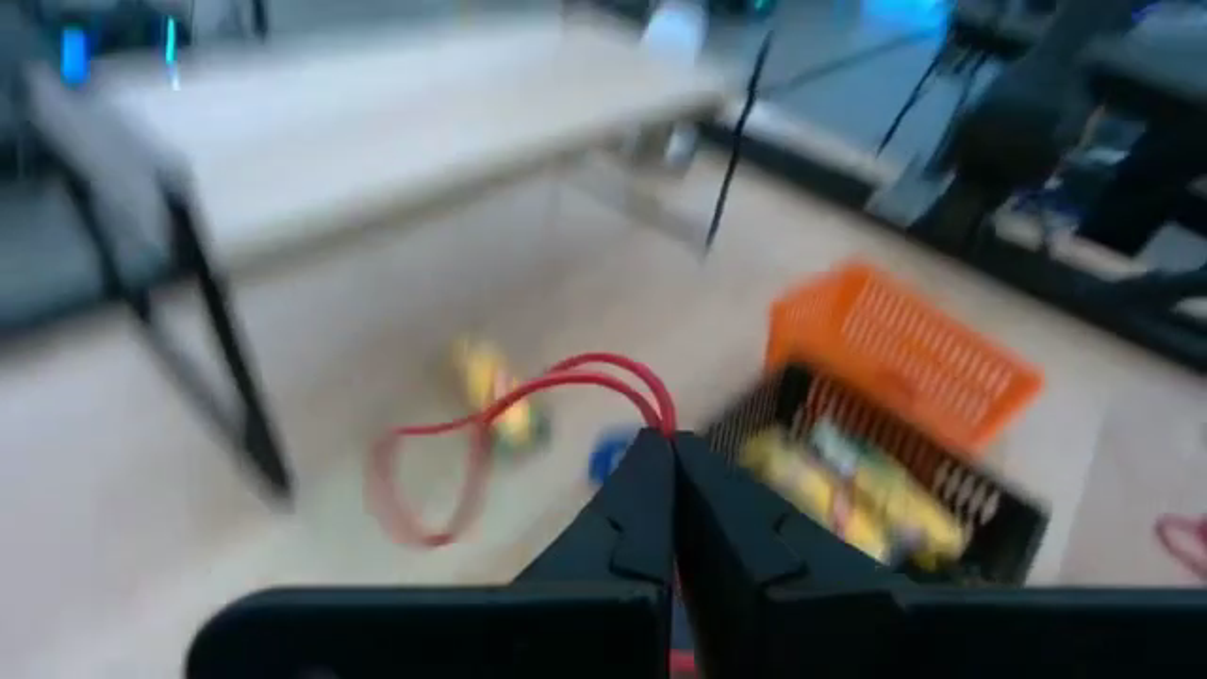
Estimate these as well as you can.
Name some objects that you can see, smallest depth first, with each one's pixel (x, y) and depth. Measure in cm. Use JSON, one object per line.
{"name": "white table", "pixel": [236, 157], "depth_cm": 28.5}
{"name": "black plastic basket", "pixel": [1008, 527], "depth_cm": 31.5}
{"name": "yellow package", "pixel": [906, 508], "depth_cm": 32.9}
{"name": "yellow package", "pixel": [770, 457], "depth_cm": 35.2}
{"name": "yellow package", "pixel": [485, 374], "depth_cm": 37.2}
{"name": "orange plastic basket", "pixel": [857, 325], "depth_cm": 46.9}

